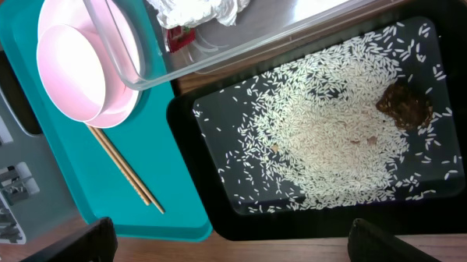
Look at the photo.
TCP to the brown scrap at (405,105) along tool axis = 128 mm.
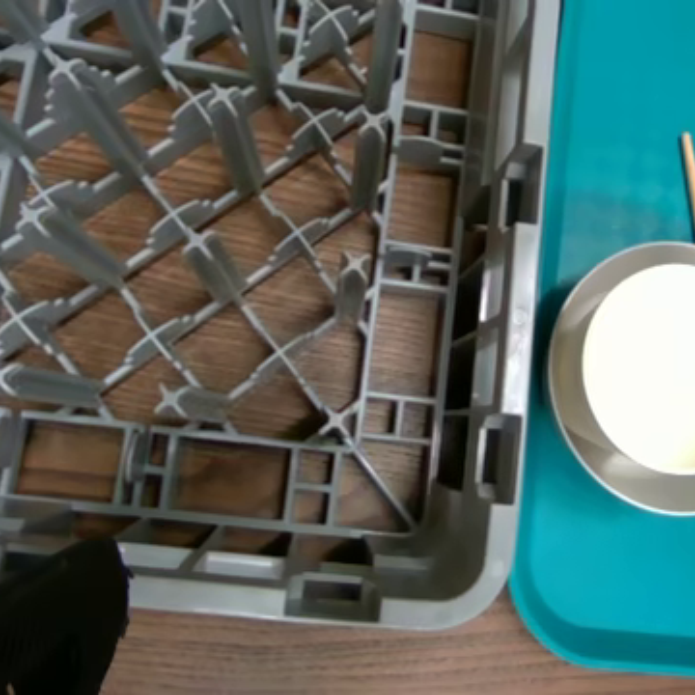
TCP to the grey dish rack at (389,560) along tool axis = 109 mm.
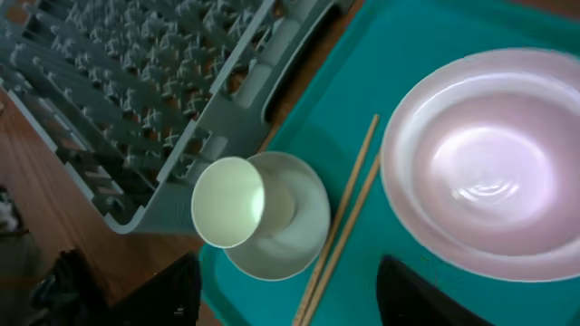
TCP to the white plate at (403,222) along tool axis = 135 mm.
